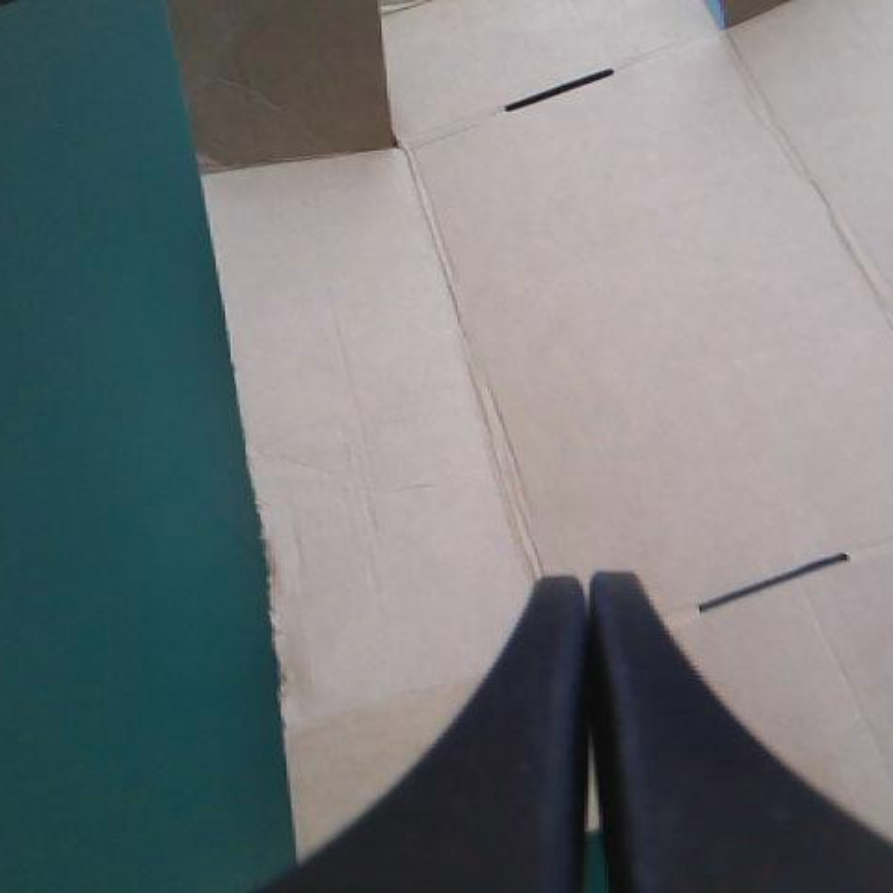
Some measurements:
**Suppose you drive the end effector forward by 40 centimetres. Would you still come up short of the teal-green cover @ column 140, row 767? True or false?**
False

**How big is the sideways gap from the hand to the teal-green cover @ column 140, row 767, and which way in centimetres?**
Left: 16.9 centimetres

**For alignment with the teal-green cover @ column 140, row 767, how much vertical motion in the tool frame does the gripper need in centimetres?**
Down: 18.9 centimetres

